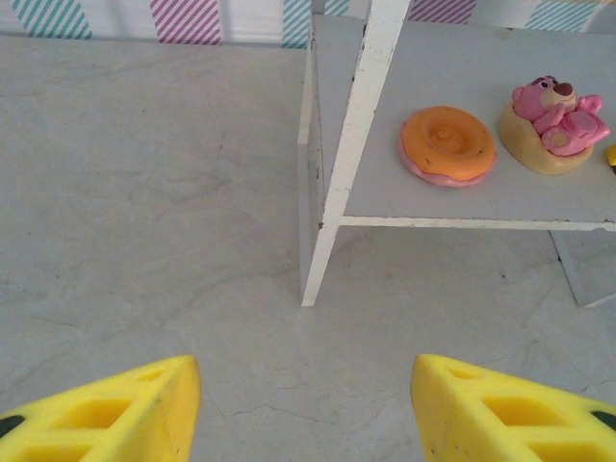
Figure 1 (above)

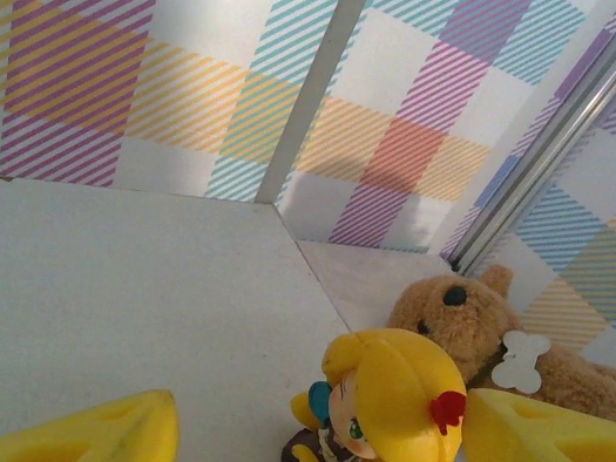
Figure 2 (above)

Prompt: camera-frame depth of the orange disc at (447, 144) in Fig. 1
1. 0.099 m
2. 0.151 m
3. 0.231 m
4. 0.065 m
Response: 3. 0.231 m

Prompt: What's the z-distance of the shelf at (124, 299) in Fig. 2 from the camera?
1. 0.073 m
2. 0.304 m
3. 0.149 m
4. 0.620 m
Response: 3. 0.149 m

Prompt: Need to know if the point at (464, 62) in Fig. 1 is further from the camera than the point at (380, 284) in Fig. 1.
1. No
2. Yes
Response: 1. No

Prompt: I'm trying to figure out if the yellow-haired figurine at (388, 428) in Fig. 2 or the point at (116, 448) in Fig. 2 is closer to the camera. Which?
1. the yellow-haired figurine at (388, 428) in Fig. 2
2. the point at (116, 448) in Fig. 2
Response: 2. the point at (116, 448) in Fig. 2

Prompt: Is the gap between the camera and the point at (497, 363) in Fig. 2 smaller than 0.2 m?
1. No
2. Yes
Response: 1. No

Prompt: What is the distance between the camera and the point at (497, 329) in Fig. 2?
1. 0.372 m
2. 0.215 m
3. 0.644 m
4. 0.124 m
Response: 1. 0.372 m

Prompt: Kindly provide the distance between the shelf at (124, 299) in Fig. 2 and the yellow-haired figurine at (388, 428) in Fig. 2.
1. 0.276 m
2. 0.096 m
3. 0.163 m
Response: 2. 0.096 m

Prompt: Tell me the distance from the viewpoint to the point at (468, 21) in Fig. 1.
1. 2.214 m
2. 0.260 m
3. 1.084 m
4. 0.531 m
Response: 4. 0.531 m

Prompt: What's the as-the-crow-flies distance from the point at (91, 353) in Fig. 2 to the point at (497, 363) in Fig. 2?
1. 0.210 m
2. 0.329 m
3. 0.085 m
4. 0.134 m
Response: 2. 0.329 m

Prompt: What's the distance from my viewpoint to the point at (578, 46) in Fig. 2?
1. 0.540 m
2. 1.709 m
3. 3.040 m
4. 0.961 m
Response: 1. 0.540 m

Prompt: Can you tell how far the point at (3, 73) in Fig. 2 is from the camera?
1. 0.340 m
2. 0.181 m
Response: 1. 0.340 m

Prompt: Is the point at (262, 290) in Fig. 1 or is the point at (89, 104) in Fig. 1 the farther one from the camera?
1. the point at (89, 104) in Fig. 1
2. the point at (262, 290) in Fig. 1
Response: 1. the point at (89, 104) in Fig. 1

